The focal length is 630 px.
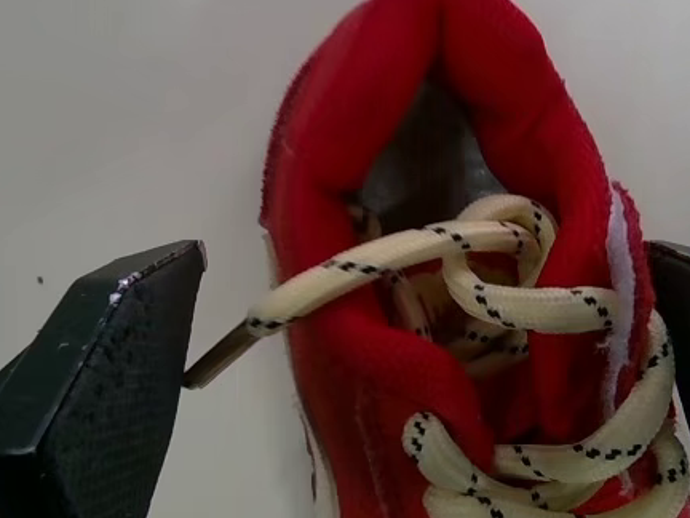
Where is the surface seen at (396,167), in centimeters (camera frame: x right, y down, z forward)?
(0.9, -1.7, 11.2)

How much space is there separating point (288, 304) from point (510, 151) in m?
0.042

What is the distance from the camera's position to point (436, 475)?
0.079 meters

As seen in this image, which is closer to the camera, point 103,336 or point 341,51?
point 103,336

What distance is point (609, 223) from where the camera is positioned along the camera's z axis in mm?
81

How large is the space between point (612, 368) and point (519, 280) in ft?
0.057

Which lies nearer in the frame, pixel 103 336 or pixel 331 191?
pixel 103 336

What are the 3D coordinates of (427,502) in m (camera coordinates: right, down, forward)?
(0.011, 0.031, 0.082)

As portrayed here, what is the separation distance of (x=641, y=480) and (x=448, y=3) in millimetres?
69

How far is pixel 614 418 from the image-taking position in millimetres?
77

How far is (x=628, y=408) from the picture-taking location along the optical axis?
77 millimetres

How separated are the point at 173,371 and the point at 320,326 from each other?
2.2 centimetres

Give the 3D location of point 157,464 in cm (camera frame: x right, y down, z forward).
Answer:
(-2.4, 2.6, 8.2)

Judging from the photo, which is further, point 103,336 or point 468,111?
point 468,111

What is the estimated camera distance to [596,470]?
2.99 inches

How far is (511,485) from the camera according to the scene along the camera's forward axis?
8.0 centimetres

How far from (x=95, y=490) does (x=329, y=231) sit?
45mm

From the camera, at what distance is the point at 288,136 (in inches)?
3.74

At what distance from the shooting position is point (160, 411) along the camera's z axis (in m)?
0.083

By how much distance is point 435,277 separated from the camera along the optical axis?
8.9 cm
